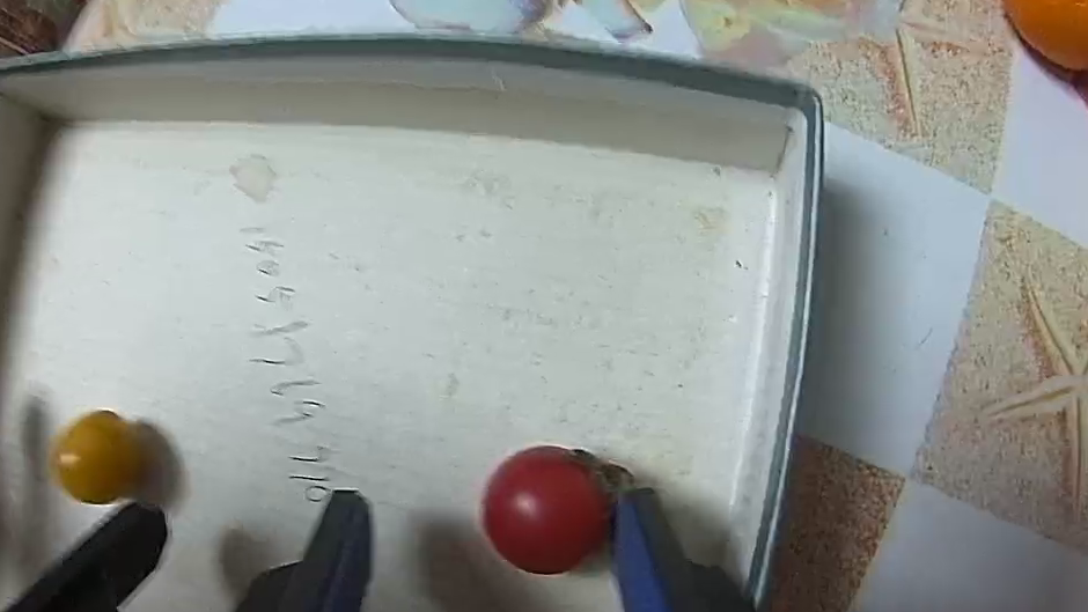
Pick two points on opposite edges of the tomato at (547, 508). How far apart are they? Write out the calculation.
Physical size ≈ 2.3 cm
Edge pixels: (547, 445), (547, 573)
Size in pixels = 573 - 445 = 128 px
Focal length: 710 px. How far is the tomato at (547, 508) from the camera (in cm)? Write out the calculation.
Depth = focal length · physical size / size in pixels = 710 · 2.3 / 128 = 12.8 cm
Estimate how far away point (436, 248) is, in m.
0.147
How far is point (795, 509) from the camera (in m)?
0.129
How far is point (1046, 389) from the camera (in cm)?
11.8
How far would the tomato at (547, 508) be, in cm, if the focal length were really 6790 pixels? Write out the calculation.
Depth = focal length · physical size / size in pixels = 6790 · 2.3 / 128 = 122.0 cm
